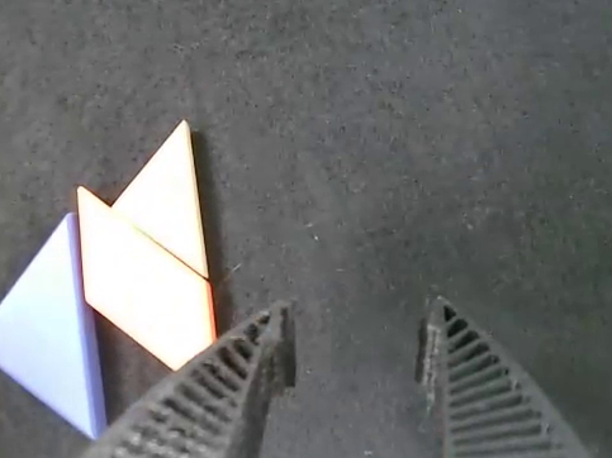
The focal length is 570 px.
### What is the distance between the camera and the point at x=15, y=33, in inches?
7.7 in

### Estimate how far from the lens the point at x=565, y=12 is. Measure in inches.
7.3 in

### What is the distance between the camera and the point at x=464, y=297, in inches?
6.7 in

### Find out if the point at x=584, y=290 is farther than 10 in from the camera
no

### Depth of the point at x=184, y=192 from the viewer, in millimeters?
173 mm

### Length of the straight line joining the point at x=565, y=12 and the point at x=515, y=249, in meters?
0.080 m

